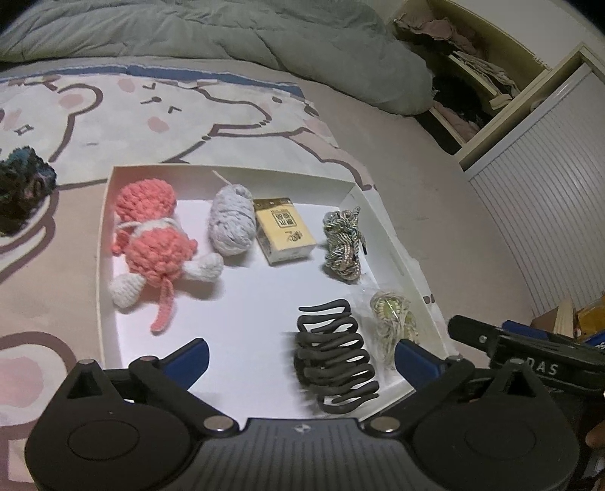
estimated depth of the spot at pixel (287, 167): 40.5 centimeters
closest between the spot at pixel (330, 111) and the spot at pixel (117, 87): the spot at pixel (117, 87)
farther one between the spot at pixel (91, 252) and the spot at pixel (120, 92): the spot at pixel (120, 92)
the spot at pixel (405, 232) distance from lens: 51.3 centimeters
